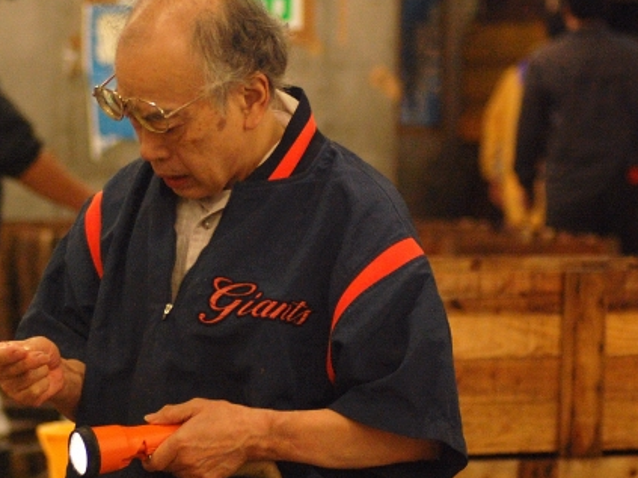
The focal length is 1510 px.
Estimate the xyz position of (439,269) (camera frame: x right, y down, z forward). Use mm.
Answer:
(319, 80, 4027)

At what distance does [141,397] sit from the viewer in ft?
8.07

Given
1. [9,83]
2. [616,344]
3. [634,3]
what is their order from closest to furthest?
[616,344] < [9,83] < [634,3]

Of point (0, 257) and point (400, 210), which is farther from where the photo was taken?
point (0, 257)

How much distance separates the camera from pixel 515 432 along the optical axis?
161 inches

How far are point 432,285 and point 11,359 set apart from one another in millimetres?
688

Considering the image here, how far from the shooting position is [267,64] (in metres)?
2.46

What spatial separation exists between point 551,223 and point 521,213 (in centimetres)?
134

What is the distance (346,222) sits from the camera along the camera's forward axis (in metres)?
2.45

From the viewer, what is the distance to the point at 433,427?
236 cm

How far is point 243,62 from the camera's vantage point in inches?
94.5

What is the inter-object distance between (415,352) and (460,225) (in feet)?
14.5

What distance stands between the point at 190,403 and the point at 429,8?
931 centimetres

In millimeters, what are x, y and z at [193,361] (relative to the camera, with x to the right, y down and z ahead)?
(-202, 197, 2427)

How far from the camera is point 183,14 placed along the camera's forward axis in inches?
92.3

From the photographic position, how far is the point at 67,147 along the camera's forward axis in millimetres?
8926

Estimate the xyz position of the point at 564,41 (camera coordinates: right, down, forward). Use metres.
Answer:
(1.24, -1.00, 7.77)

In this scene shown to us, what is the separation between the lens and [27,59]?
346 inches

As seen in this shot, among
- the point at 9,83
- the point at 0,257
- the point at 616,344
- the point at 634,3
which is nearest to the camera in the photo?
the point at 616,344

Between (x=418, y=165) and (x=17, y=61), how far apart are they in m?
3.66

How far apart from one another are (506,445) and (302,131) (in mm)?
1783

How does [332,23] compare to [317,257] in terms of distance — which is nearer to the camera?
[317,257]

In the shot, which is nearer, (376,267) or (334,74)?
(376,267)
